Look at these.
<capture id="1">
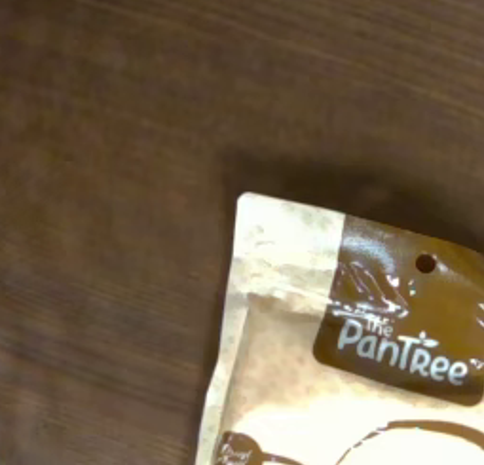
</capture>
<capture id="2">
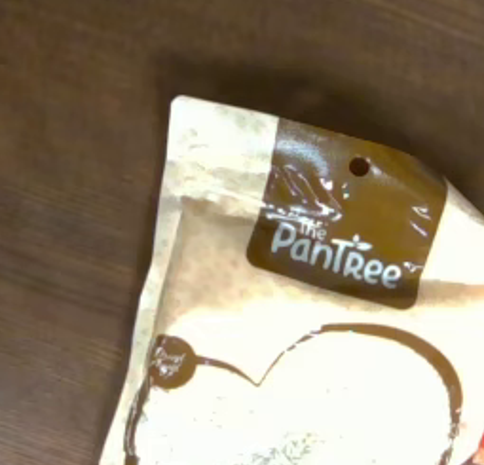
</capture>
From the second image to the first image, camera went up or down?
Up

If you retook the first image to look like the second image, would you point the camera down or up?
Down

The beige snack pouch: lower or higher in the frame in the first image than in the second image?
Lower

